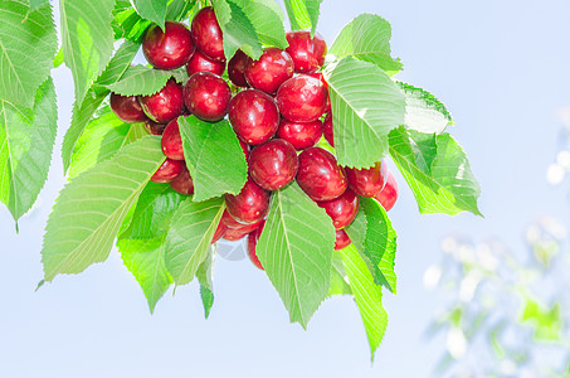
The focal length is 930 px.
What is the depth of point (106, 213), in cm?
41.9
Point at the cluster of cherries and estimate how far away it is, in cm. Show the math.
Location: (257, 121)
Edges: (144, 40), (388, 209)
Apparent size = √((388 − 144)² + (209 − 40)²) = 297 px
True size ≈ 13.2 cm
Distance from the camera = focal length × true size / apparent size = 930 × 13.2 / 297 = 41.3 cm
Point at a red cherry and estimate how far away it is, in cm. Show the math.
Location: (321, 174)
Edges: (303, 151), (336, 197)
Apparent size = √((336 − 303)² + (197 − 151)²) = 57 px
True size ≈ 2.5 cm
Distance from the camera = focal length × true size / apparent size = 930 × 2.5 / 57 = 40.8 cm
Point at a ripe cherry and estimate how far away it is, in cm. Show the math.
Location: (253, 116)
Edges: (243, 91), (263, 141)
Apparent size = √((263 − 243)² + (141 − 91)²) = 54 px
True size ≈ 2.3 cm
Distance from the camera = focal length × true size / apparent size = 930 × 2.3 / 54 = 39.6 cm
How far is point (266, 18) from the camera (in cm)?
40.9
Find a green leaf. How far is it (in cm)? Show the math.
Location: (97, 208)
Edges: (45, 280), (155, 136)
Apparent size = √((155 − 45)² + (280 − 136)²) = 181 px
True size ≈ 8.0 cm
Distance from the camera = focal length × true size / apparent size = 930 × 8.0 / 181 = 41.1 cm
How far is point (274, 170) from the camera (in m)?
0.40
